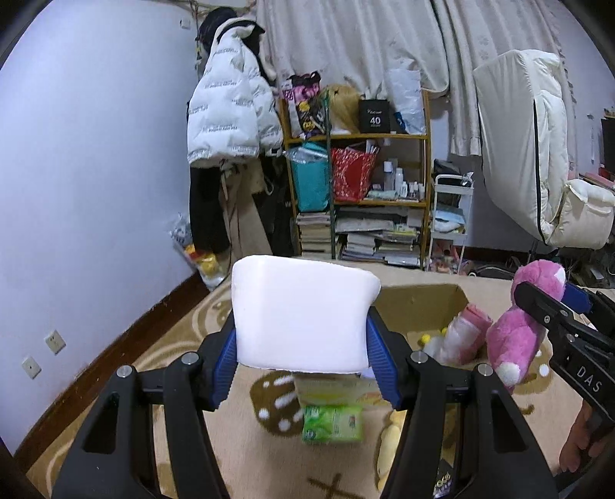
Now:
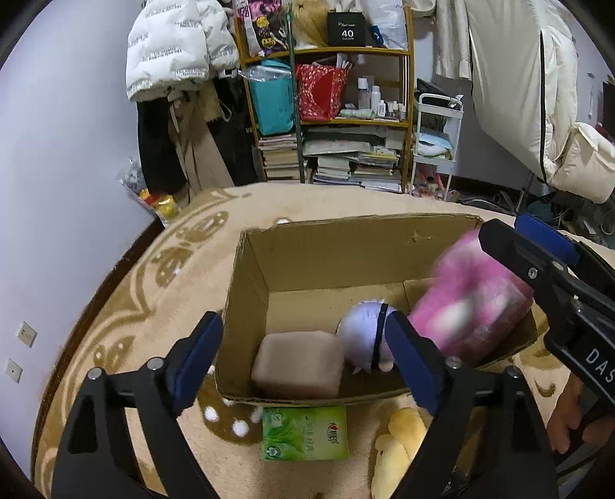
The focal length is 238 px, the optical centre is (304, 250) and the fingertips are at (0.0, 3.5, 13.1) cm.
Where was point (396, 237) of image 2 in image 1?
[399, 300]
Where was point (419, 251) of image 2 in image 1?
[416, 311]
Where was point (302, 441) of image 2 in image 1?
[331, 426]
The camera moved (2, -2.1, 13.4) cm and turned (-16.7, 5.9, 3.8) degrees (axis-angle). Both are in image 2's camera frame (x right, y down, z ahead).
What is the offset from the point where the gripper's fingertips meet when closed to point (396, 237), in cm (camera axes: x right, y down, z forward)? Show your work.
Same point in image 1: (399, 300)
Lens distortion: too large to triangulate
Estimated depth ≈ 21.9 cm
Right of the camera ≈ 9.0 cm
Down from the camera ≈ -1.3 cm
From the fingertips = (right, down, depth) - fingertips = (9.0, -1.3, 21.9) - (0.0, 3.5, 13.1) = (9.0, -4.8, 8.8) cm
Would closing now pinch that exact spot? no
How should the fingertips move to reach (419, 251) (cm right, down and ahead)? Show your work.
Same point in image 1: (416, 311)
Lens distortion: too large to triangulate
Estimated depth ≈ 23.6 cm
Right of the camera ≈ 12.5 cm
Down from the camera ≈ 0.2 cm
From the fingertips = (right, down, depth) - fingertips = (12.5, 0.2, 23.6) - (0.0, 3.5, 13.1) = (12.5, -3.3, 10.5) cm
Would closing now pinch that exact spot? no
